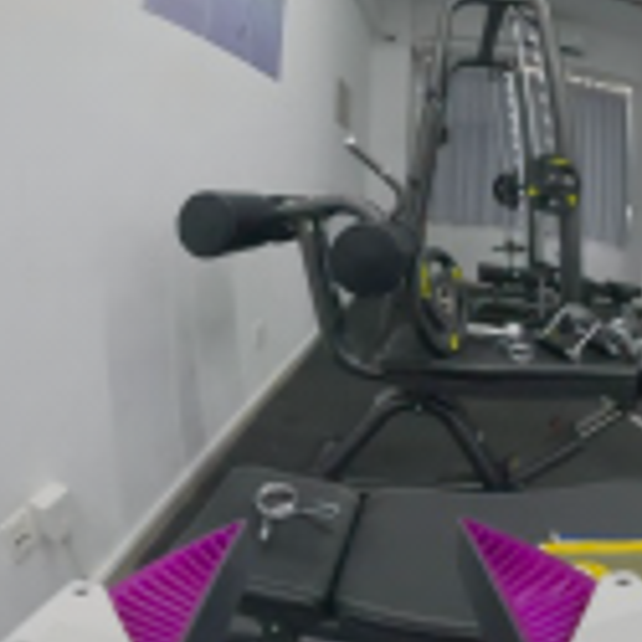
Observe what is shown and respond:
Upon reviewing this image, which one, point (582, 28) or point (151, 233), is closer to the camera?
point (151, 233)

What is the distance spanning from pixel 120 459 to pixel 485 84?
4.68 metres

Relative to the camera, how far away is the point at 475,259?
15.136 feet

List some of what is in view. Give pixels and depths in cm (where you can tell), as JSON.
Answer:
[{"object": "white wall", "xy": [12, 249], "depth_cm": 69.1}, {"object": "stand", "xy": [321, 279]}, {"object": "small metal ring", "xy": [279, 500]}, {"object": "weight machine", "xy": [531, 146]}]

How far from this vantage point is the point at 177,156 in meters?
1.19

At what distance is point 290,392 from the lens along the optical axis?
2201 millimetres

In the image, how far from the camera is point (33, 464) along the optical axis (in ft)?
2.48

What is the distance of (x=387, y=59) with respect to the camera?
3.67 m

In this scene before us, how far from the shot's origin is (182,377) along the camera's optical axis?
4.505 ft

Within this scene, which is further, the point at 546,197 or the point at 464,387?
the point at 546,197

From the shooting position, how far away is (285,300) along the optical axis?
2.26 metres

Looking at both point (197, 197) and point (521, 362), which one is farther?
point (521, 362)

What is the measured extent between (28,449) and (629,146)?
5398 mm

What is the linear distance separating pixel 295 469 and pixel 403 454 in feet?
1.42

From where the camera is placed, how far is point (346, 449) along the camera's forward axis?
127.9cm

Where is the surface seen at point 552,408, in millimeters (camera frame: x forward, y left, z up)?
(1985, -1138, -417)

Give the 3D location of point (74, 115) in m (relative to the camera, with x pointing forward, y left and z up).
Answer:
(0.776, 0.531, 0.447)

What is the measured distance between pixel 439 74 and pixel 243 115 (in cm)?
114.9
